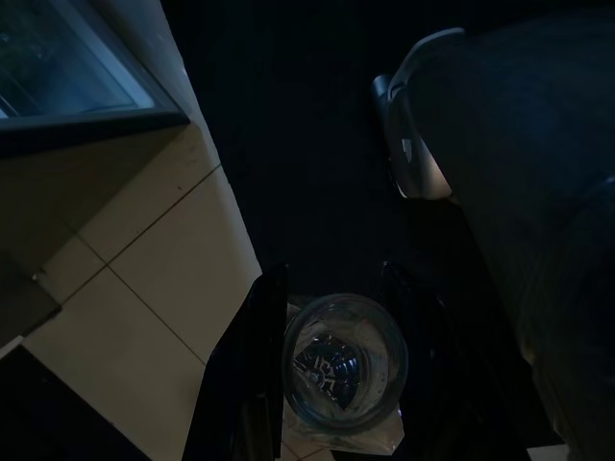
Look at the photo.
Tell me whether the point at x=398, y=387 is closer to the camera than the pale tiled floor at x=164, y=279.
yes
